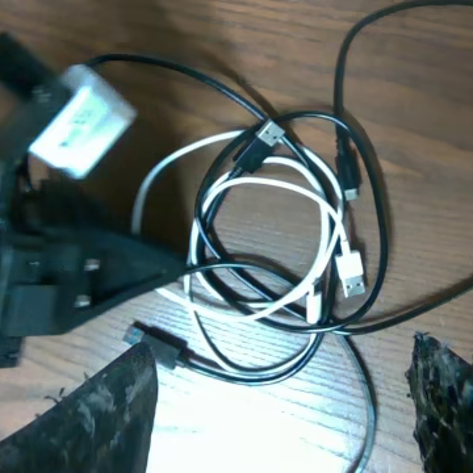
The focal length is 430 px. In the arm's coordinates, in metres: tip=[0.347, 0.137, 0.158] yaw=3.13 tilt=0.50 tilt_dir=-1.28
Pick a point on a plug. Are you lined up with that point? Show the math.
Plug: pixel (350, 263)
Going straight down, the gripper lands at: (321, 306)
Error right in the image ≈ 0.017 m
Error up in the image ≈ 0.026 m
Image right, in the arm's axes = (cos(yaw), sin(yaw)) = (cos(3.13), sin(3.13)) = (-1.000, 0.012)
Image up, in the arm's axes = (-sin(yaw), cos(yaw)) = (-0.012, -1.000)
Move = error right × image right + error up × image up = 0.017 × (-1.000, 0.012) + 0.026 × (-0.012, -1.000) = (-0.017, -0.026) m
Goal = tip + move = (0.347, 0.137) + (-0.017, -0.026) = (0.330, 0.111) m
Length of the move = √((-0.017)² + (-0.026)²) = 0.031 m
Lined up (within 0.02 m)? 0.031 ≥ 0.02, so no
